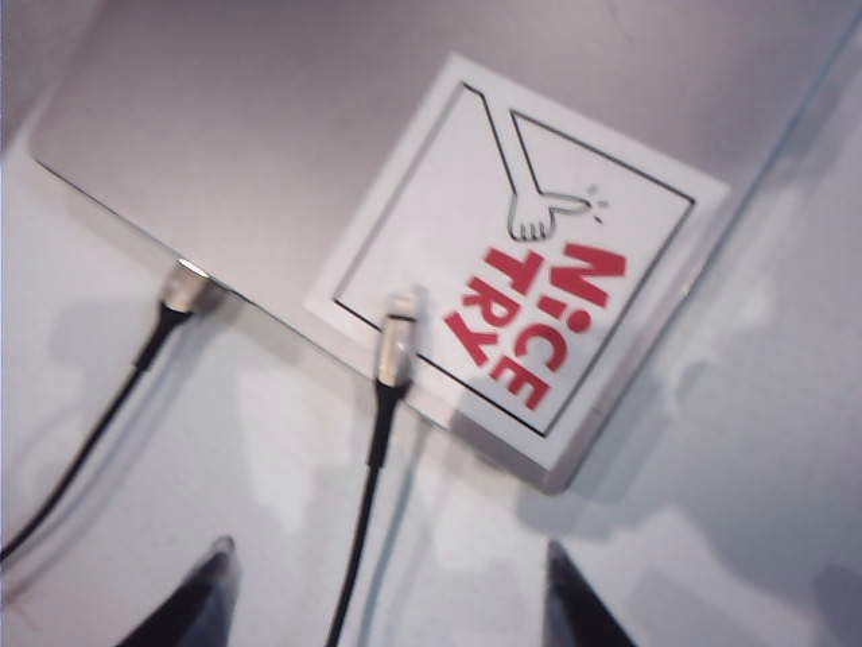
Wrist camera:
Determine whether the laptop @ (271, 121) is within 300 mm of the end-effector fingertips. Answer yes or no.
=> yes
